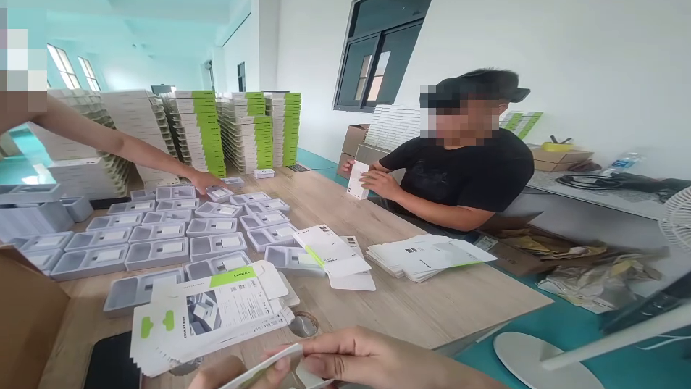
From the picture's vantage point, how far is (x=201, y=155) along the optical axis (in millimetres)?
840

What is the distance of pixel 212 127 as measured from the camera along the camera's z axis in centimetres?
80.9

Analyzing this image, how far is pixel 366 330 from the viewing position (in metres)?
0.229

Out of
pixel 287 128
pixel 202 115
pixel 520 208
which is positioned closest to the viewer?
pixel 202 115

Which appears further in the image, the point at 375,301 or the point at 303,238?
the point at 303,238

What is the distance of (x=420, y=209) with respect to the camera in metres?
0.877

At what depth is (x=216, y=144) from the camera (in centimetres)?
85.8

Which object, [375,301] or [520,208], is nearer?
[375,301]

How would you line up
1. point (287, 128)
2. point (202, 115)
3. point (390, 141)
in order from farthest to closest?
point (390, 141) > point (287, 128) > point (202, 115)

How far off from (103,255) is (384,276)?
2.179ft

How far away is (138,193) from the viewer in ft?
2.163

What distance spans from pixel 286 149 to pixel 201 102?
516 millimetres

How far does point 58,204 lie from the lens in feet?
1.320

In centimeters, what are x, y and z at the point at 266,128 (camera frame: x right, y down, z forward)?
(-35.6, -40.7, 99.7)

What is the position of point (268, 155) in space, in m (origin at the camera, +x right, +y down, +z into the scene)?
(-0.368, -0.259, 1.052)

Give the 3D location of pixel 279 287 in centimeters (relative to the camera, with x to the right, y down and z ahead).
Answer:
(-11.6, 22.5, 38.6)

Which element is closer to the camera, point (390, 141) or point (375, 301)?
point (375, 301)

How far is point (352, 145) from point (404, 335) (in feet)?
8.043

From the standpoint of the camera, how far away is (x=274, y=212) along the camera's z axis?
0.700m

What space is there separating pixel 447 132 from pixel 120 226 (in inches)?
43.76

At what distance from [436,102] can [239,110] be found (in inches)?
29.28

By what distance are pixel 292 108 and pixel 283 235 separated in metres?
0.844

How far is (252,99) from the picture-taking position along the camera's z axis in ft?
3.128
